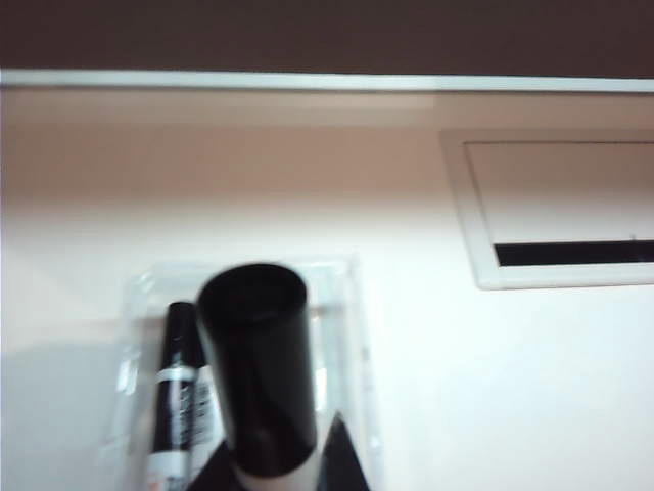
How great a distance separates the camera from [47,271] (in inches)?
9.32

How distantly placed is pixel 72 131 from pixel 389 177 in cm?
19.9

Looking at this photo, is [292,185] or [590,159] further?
[590,159]

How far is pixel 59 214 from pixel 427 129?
22.8 centimetres

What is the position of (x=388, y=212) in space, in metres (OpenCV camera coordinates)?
(0.031, -0.020, 0.272)

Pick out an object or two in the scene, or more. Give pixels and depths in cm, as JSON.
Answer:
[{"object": "tray", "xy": [353, 307], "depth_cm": 23.7}]

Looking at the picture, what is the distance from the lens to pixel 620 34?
0.941 feet

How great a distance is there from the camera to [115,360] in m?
0.21

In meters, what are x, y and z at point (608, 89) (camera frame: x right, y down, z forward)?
(0.201, -0.116, 0.343)

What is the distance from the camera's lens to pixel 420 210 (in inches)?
10.80

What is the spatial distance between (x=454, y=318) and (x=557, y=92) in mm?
208

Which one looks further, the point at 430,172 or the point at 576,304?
the point at 430,172

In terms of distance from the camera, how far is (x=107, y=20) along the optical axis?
256 millimetres

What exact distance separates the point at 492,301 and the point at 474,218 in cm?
5.4

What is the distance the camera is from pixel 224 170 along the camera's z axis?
0.921 feet

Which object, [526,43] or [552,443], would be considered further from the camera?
[526,43]

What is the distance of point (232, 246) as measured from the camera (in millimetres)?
252

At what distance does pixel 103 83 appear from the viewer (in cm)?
30.5
